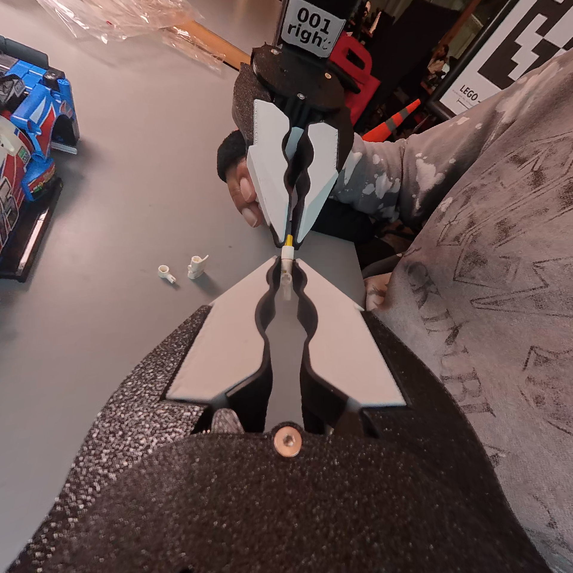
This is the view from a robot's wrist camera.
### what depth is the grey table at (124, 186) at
about 22.9 cm

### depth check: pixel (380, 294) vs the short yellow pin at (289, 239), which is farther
pixel (380, 294)

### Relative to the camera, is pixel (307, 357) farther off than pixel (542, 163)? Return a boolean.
false

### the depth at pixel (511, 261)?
about 18.0 cm

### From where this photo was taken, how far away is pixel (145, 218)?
about 22.0 cm

